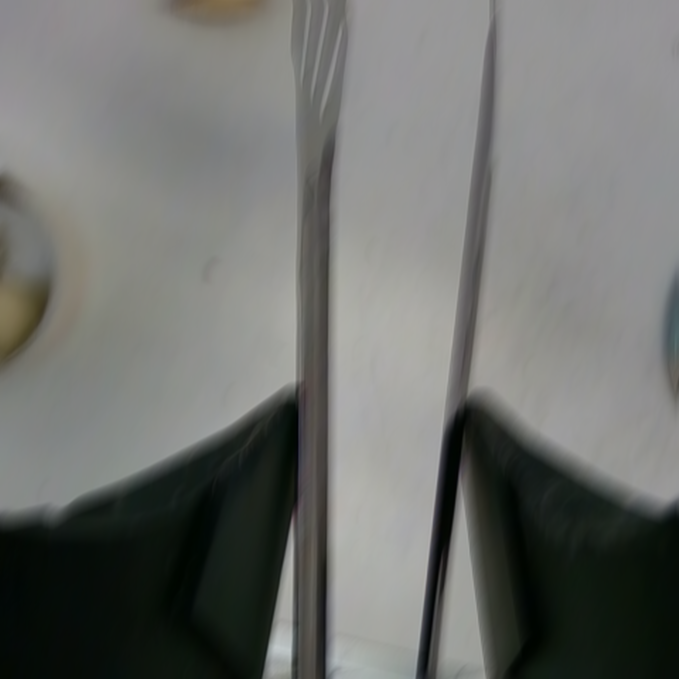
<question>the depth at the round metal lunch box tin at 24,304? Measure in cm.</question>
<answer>Estimated at 29.0 centimetres.</answer>
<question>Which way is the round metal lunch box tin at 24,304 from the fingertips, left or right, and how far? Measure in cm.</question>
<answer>Looks like 19.4 centimetres to the left.</answer>
